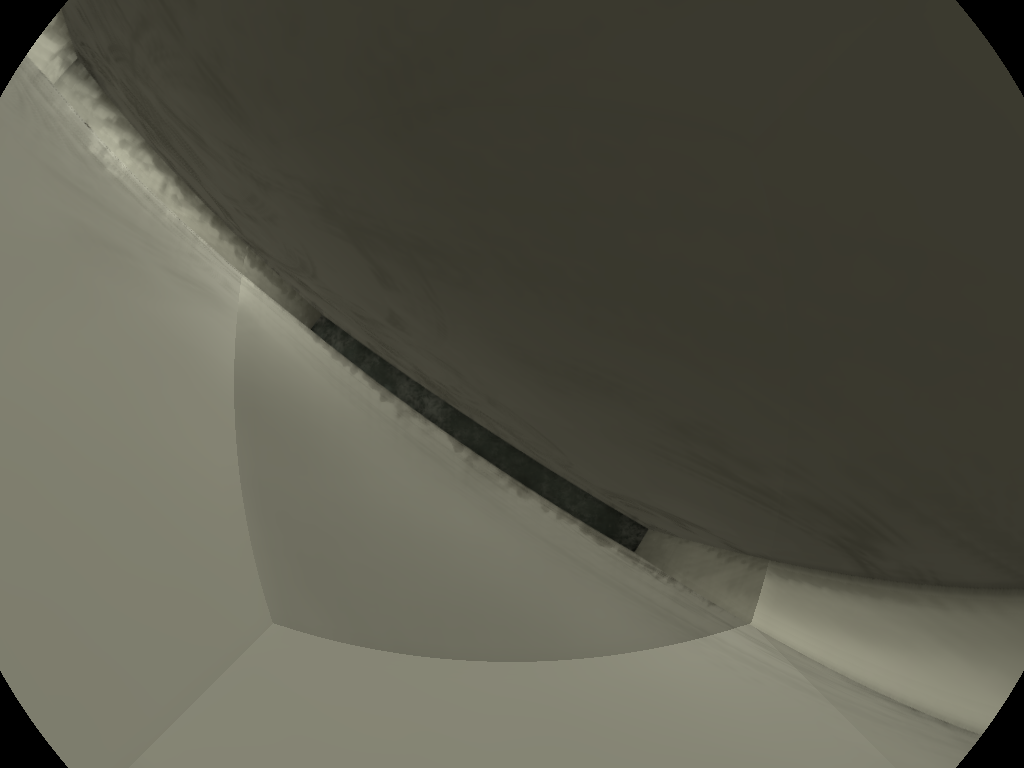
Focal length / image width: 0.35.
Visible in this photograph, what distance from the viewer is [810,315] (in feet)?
0.393

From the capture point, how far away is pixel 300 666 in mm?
26

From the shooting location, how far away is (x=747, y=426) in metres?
0.240

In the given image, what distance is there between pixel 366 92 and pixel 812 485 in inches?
18.32

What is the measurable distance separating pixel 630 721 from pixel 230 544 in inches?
3.23

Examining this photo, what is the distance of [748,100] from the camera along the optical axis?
0.219 feet

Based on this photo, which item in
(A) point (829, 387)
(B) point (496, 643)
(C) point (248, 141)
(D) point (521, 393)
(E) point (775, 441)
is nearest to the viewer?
(B) point (496, 643)

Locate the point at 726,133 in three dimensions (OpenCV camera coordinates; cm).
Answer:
(7.3, -8.5, 8.3)

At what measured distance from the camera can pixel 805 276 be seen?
107mm

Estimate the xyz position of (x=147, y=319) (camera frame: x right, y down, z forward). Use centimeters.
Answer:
(-11.8, -2.1, 6.9)

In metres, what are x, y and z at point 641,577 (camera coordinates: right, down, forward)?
(0.182, 0.271, 0.423)

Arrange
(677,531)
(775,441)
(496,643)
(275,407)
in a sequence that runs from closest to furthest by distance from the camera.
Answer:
(496,643) → (275,407) → (775,441) → (677,531)

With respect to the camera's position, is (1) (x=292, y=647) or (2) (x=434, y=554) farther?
(2) (x=434, y=554)

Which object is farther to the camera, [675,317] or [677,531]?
[677,531]

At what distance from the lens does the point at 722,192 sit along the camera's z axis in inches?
4.14

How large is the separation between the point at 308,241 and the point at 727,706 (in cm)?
81.2

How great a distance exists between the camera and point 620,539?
5.976 ft

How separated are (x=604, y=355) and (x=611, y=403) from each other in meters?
0.113

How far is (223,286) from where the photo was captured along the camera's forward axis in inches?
12.91

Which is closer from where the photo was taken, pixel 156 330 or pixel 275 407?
pixel 156 330

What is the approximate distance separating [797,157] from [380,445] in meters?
0.249

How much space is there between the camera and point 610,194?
0.144 meters

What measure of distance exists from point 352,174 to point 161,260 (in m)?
0.180
